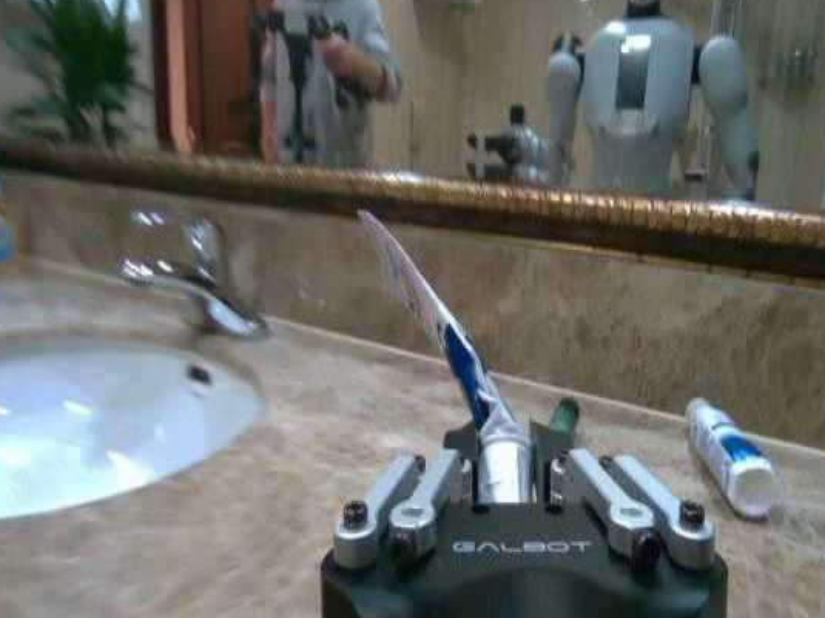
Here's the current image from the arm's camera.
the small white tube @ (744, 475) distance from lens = 389 mm
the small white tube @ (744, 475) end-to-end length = 124 mm
